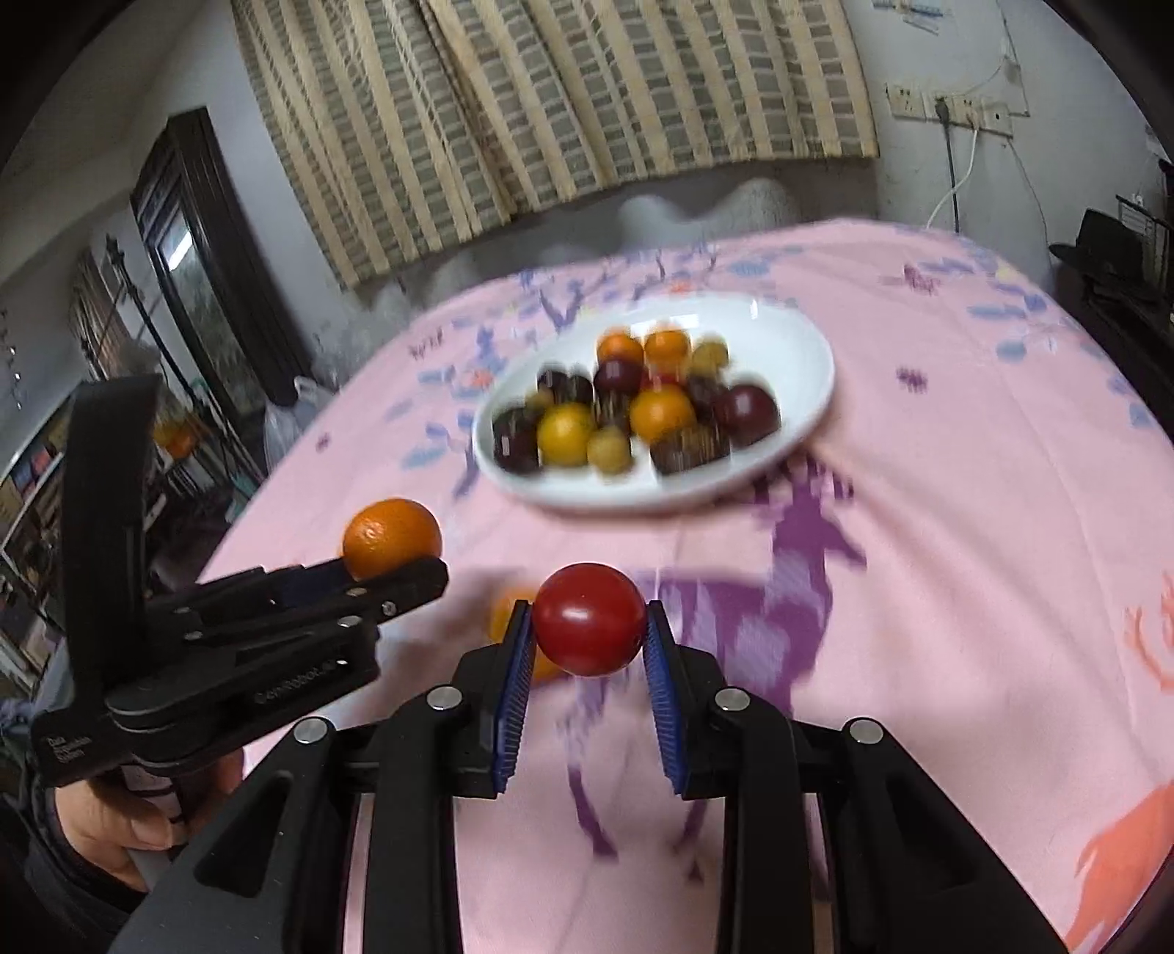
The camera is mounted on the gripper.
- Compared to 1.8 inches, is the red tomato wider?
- No.
